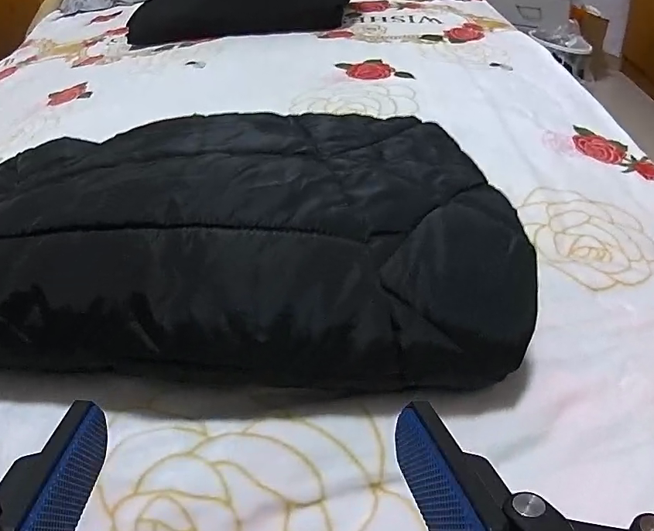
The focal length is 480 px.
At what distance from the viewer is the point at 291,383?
0.821 ft

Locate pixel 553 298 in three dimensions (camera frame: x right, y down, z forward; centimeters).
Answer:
(19.1, 2.5, 36.6)

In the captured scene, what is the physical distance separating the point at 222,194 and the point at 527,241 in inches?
7.37

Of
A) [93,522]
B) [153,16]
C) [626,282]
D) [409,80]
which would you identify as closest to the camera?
[93,522]

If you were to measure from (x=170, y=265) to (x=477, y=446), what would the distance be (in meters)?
0.195

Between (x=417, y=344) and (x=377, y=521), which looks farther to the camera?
(x=417, y=344)

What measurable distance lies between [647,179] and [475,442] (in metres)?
0.517

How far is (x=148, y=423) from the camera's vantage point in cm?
25.1

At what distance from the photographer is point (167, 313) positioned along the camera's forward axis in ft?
0.775

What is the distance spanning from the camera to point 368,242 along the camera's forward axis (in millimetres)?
264

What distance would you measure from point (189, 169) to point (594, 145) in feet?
1.958

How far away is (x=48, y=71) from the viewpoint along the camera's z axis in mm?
953

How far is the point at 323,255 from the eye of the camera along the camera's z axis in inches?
9.93

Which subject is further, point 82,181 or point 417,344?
point 82,181

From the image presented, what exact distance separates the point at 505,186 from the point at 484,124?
162 millimetres

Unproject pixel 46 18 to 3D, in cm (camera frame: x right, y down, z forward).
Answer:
(-93.7, -89.2, 128.6)

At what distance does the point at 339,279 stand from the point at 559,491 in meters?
0.171

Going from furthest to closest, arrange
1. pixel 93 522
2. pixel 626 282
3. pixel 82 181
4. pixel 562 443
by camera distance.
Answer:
pixel 626 282 > pixel 82 181 > pixel 562 443 > pixel 93 522

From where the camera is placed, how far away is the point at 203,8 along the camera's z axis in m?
0.950

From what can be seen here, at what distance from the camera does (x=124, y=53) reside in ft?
3.170

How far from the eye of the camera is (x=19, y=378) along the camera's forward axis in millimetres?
273

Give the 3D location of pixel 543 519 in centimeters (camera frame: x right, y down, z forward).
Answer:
(4.3, 4.6, 7.4)

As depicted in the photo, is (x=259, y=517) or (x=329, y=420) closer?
(x=259, y=517)
